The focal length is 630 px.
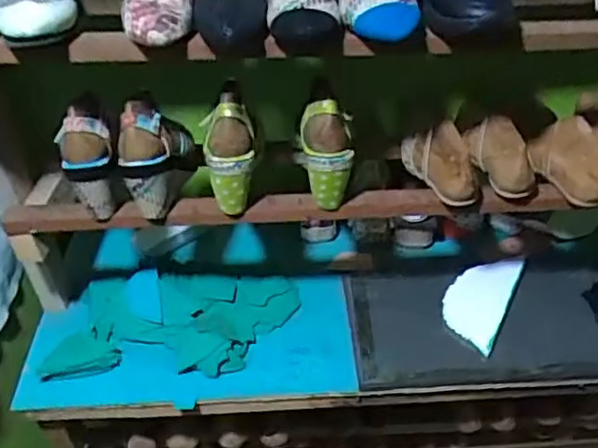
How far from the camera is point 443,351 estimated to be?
988mm

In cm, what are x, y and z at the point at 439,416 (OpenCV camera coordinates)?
(24.9, 34.1, 110.4)

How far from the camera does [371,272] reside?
45.57 inches

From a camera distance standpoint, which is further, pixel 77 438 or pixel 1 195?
pixel 77 438

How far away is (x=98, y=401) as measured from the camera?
95.3 cm

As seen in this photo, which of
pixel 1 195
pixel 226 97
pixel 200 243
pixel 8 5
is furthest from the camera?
pixel 200 243

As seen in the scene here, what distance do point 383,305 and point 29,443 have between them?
657 mm

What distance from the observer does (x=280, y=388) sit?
0.958 metres

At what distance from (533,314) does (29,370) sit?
0.820 meters

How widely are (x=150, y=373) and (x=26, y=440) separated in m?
0.308

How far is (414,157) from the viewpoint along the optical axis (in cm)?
97.2

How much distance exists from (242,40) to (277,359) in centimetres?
51.6

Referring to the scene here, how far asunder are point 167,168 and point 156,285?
29.3cm

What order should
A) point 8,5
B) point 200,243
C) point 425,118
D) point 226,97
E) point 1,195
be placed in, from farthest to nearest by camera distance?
point 200,243, point 425,118, point 1,195, point 226,97, point 8,5

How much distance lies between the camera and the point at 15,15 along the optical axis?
670 mm

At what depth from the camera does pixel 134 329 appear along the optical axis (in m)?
1.018

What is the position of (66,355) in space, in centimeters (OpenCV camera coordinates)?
(-36.3, 20.6, 99.1)

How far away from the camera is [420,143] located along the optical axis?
96.7cm

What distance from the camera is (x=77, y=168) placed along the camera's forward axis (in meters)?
0.788

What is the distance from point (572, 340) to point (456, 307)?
0.620 ft

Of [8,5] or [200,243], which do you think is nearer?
[8,5]

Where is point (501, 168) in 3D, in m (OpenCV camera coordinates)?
(0.282, -0.078, 0.872)
